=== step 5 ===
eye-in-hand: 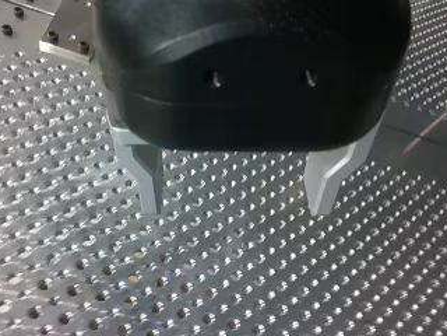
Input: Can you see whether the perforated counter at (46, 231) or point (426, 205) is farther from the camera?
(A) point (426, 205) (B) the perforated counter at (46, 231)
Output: A
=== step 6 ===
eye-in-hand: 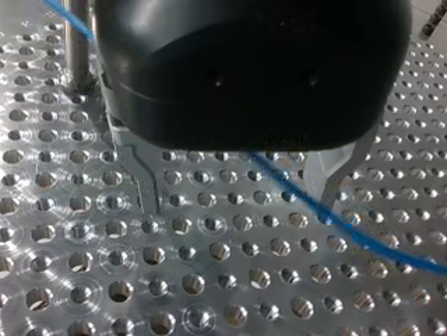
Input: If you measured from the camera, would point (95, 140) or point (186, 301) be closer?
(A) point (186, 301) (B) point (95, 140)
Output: A
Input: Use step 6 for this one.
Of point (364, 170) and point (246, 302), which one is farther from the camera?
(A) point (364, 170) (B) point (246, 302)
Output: A
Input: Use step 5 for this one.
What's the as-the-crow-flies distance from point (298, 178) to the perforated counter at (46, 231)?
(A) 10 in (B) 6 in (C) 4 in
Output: A
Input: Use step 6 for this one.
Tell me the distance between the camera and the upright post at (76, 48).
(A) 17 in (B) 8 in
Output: B
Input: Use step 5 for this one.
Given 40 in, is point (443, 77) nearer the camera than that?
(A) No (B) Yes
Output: B
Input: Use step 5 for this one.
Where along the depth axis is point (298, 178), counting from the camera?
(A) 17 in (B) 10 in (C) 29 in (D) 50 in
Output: A
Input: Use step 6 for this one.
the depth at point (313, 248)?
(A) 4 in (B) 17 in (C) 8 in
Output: C
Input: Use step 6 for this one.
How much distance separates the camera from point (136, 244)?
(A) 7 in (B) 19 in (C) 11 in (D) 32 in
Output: A
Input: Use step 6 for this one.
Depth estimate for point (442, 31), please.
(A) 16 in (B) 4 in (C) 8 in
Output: A
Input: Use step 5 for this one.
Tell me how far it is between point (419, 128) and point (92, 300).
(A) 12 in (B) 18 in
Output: B
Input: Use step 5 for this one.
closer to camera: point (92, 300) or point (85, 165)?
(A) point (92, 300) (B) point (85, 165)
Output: A
